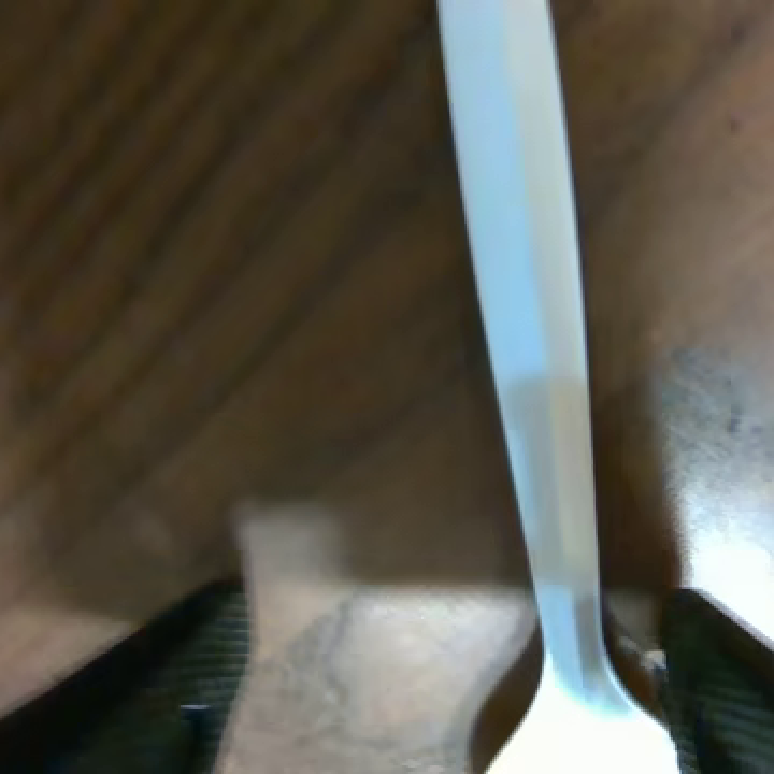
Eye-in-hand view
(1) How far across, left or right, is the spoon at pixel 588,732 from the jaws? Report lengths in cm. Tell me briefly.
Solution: Roughly 2.0 centimetres right for the spoon at pixel 588,732.
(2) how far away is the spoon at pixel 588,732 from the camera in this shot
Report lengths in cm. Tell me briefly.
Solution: Somewhere near 9.9 centimetres.
